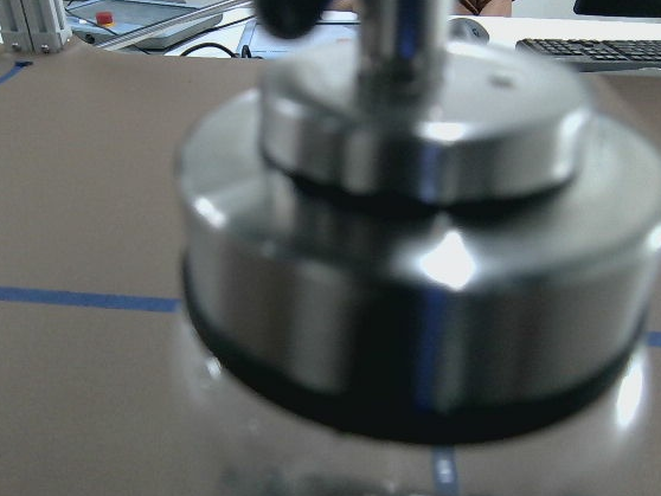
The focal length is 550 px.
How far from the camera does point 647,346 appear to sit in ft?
0.88

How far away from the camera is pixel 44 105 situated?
0.48m

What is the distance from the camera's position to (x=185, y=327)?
26.7 cm

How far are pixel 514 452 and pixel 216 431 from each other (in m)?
0.12

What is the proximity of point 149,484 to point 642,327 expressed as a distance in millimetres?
237

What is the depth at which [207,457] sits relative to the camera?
0.21 m

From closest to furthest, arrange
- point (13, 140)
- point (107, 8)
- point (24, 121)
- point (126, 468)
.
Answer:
point (126, 468) → point (13, 140) → point (24, 121) → point (107, 8)

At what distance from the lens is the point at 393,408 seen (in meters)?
0.23

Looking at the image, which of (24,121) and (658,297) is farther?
(24,121)

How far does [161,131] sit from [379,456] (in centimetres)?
32.7

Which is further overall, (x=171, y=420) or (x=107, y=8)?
(x=107, y=8)

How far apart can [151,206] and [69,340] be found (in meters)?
0.12

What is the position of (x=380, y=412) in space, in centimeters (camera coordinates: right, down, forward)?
(2.1, 6.9, 23.2)

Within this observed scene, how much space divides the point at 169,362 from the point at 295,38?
0.15 metres

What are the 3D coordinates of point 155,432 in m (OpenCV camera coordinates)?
(-0.069, 0.073, 0.217)

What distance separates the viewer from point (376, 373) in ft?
0.77

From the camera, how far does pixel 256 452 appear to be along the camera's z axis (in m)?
0.22

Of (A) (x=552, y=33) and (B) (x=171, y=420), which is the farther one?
(A) (x=552, y=33)

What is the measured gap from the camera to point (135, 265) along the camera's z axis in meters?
0.30

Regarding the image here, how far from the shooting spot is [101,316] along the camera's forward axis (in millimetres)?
269

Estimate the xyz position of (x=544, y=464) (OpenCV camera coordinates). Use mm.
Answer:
(83, 85, 219)

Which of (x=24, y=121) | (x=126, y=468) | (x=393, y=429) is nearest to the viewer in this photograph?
(x=126, y=468)

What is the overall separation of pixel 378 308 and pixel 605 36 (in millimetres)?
1044
